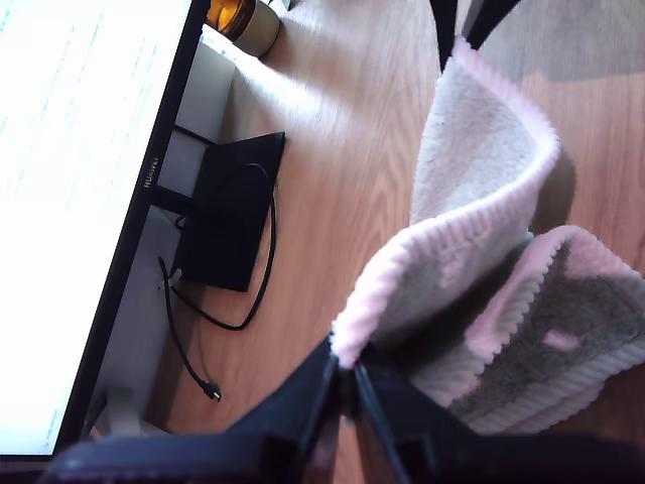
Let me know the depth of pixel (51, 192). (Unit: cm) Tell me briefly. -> Roughly 39 centimeters.
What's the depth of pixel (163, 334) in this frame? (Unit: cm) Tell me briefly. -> Its depth is about 57 centimeters.
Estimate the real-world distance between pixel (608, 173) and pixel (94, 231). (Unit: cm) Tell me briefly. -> ~40 centimeters
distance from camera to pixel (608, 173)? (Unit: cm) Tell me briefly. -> Estimated at 25 centimeters.
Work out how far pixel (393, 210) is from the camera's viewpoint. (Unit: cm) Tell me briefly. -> Somewhere near 36 centimeters.
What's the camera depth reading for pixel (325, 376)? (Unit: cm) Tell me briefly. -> Estimated at 10 centimeters.
